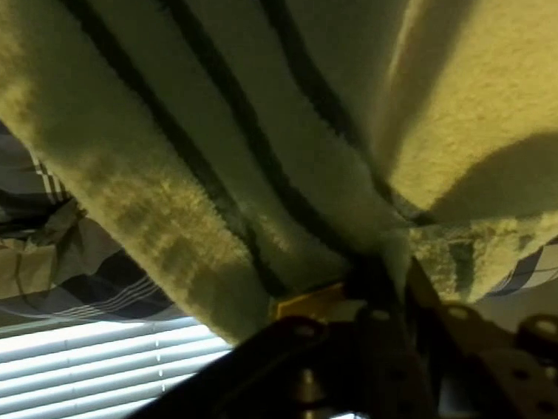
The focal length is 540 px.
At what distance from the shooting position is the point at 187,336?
4.870 feet

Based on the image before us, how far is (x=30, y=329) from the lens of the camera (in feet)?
4.614

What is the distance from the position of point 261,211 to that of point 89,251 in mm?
587

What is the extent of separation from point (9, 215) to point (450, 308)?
670 millimetres

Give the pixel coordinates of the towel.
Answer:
(216, 90)

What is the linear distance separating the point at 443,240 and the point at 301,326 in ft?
0.242

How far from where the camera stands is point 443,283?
0.579ft

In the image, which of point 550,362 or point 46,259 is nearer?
point 550,362

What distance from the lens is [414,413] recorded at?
8.6 cm

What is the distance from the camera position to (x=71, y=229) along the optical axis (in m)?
0.692

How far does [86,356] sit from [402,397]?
57.78 inches

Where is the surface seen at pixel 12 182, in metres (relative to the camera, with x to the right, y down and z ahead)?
(-0.285, -0.029, 0.589)

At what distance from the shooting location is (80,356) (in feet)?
4.644

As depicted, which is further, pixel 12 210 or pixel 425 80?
pixel 12 210

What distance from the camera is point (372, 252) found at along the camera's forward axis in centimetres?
16.4

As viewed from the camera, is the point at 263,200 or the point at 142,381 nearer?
the point at 263,200

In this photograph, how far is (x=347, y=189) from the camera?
168mm

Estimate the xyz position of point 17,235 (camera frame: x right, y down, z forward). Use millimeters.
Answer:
(-338, 33, 711)
